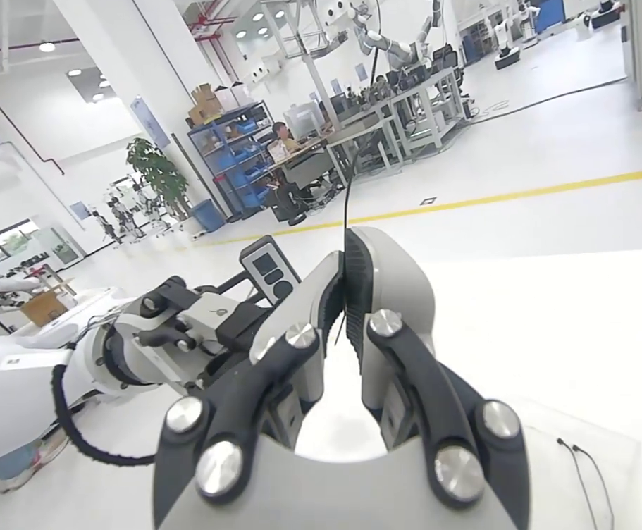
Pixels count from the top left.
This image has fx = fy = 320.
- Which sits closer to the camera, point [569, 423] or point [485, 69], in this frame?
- point [569, 423]
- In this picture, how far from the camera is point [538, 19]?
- 481 cm
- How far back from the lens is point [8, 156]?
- 567 cm
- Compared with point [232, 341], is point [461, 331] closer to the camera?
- no
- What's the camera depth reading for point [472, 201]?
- 229 cm
